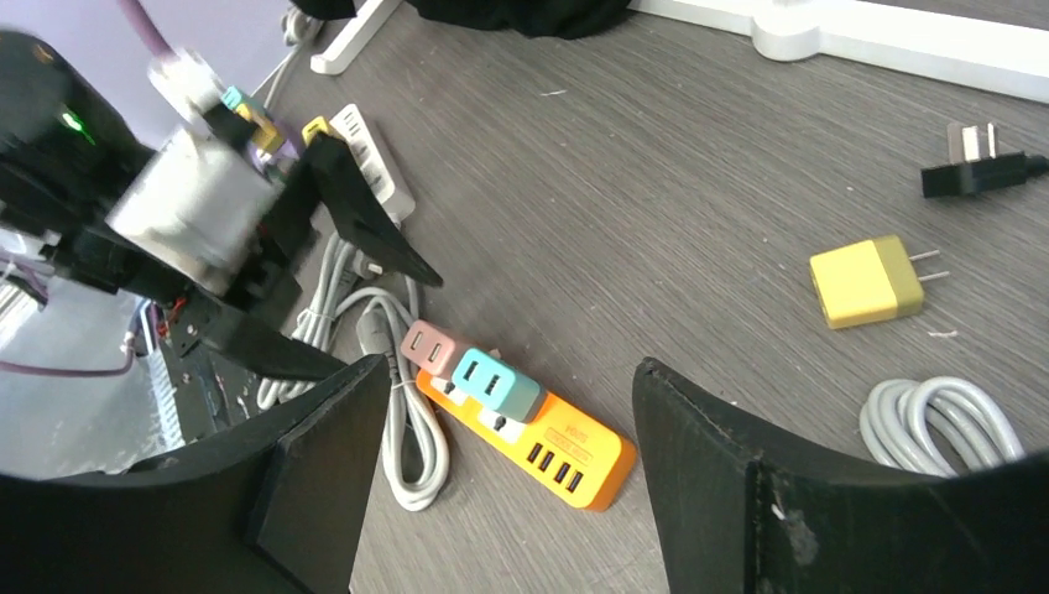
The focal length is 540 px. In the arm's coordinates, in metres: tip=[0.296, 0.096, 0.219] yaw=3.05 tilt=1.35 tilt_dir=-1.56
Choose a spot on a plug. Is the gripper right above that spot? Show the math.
Plug: at (981, 170)
Where the gripper would land: (652, 472)
Error right in the image ≈ 0.190 m
Error up in the image ≈ 0.129 m
Image right, in the arm's axes = (cos(yaw), sin(yaw)) = (cos(3.05), sin(3.05)) = (-0.996, 0.091)
Image up, in the arm's axes = (-sin(yaw), cos(yaw)) = (-0.091, -0.996)
Move = error right × image right + error up × image up = 0.190 × (-0.996, 0.091) + 0.129 × (-0.091, -0.996) = (-0.201, -0.111) m
Target = tip + move = (0.296, 0.096) + (-0.201, -0.111) = (0.095, -0.015) m
Length of the move = √((-0.201)² + (-0.111)²) = 0.230 m
Lined up (within 0.02 m)? 0.230 ≥ 0.02, so no
